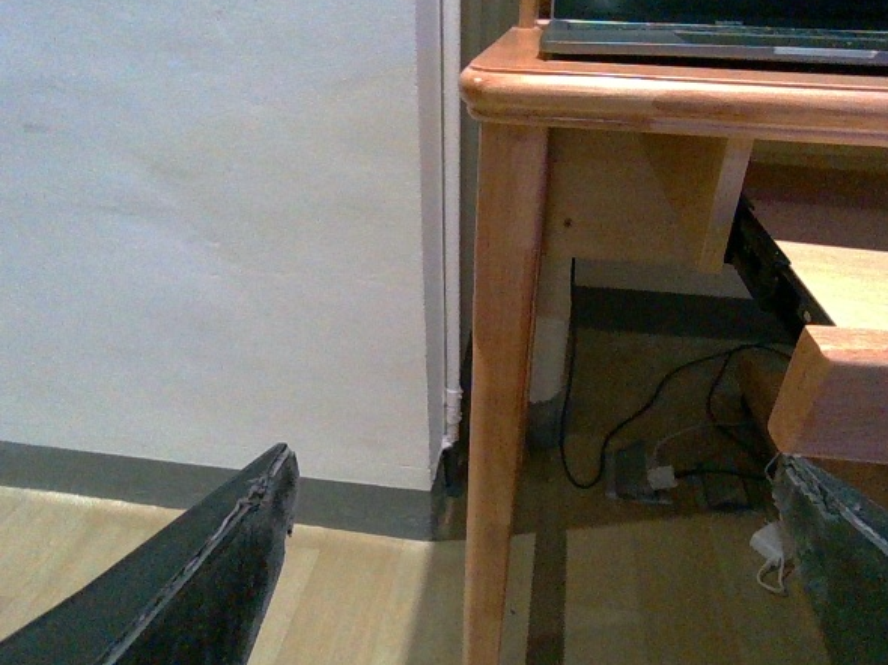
Along the direction of approach, how far does the desk leg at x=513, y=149 lie ahead of the tips? Answer in centimetres. Leave out the unit.
Answer: 26.1
